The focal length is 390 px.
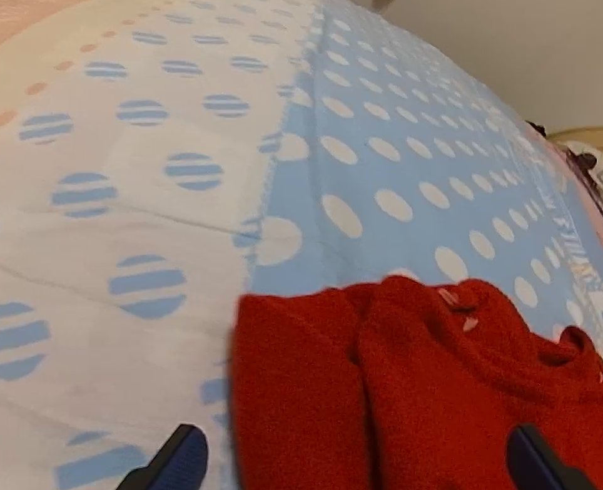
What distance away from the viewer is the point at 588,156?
38.89 inches

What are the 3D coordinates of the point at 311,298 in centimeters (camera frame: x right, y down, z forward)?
(0.4, 2.1, 15.3)

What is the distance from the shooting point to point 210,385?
0.122 meters

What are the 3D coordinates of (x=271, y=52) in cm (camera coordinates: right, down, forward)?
(-3.4, -18.5, 33.3)

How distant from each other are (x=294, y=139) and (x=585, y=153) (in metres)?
1.226

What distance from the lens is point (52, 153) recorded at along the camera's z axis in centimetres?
15.5

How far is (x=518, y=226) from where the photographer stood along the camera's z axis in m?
0.355

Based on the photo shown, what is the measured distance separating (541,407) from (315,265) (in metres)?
0.151

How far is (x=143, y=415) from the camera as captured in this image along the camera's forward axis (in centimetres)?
10.5

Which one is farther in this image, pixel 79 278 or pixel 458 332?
pixel 458 332

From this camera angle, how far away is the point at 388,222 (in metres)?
0.238

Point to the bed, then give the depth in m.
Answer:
(129, 219), 0.153 m

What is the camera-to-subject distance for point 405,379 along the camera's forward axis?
13.5 cm

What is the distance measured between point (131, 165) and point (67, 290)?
0.243 feet

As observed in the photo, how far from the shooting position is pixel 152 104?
0.687 ft

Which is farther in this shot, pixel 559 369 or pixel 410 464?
pixel 559 369

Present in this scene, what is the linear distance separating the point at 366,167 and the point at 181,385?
0.202 metres

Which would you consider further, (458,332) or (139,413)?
(458,332)
